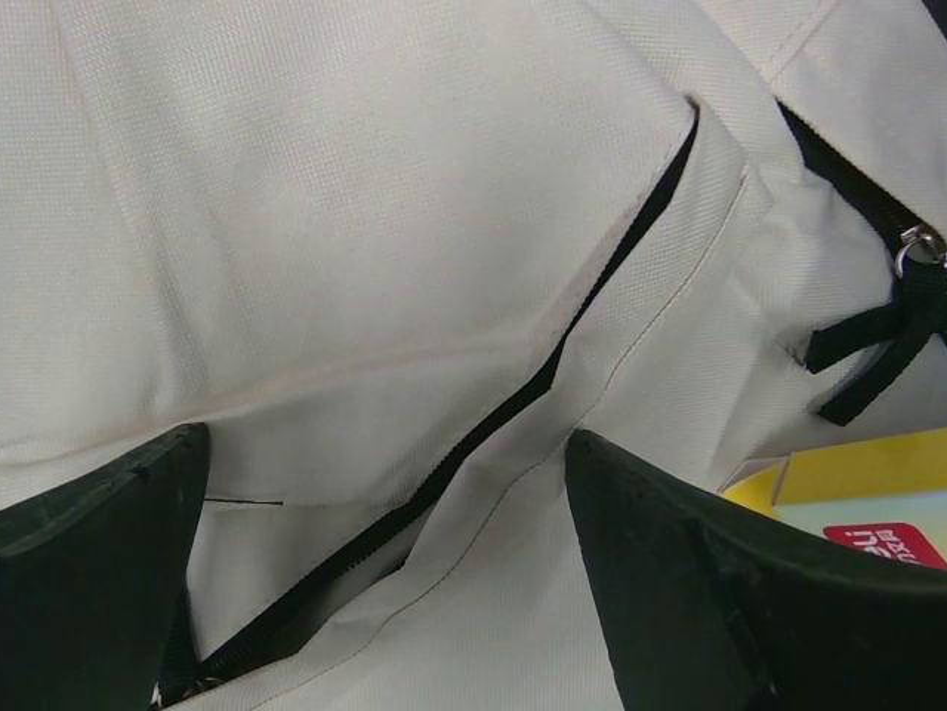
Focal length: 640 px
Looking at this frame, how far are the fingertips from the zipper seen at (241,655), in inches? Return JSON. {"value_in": 2.7}
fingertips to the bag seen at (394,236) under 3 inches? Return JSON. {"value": true}
